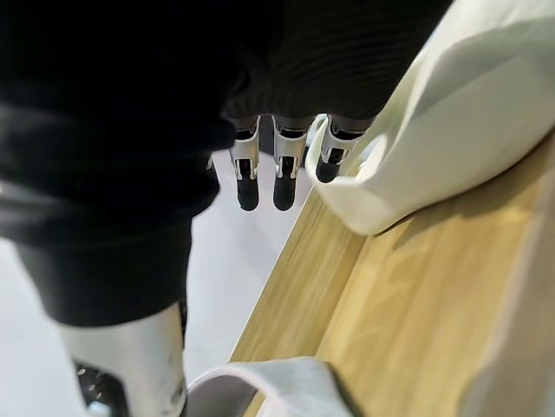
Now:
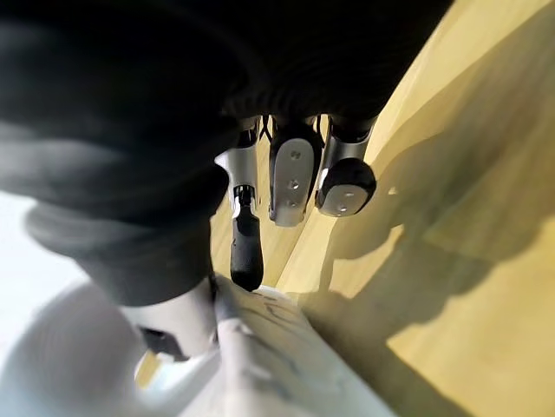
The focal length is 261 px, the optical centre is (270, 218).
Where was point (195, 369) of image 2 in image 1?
out of view
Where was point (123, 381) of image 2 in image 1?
out of view
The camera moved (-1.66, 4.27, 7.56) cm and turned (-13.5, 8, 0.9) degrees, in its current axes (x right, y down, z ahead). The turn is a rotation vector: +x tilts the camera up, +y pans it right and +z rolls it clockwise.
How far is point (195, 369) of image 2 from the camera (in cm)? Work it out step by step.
Match in image 1: out of view, so can't triangulate
Depth by eye ≈ 10.1 cm
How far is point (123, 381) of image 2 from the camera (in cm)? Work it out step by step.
Match in image 1: out of view, so can't triangulate
Depth by eye ≈ 12.5 cm
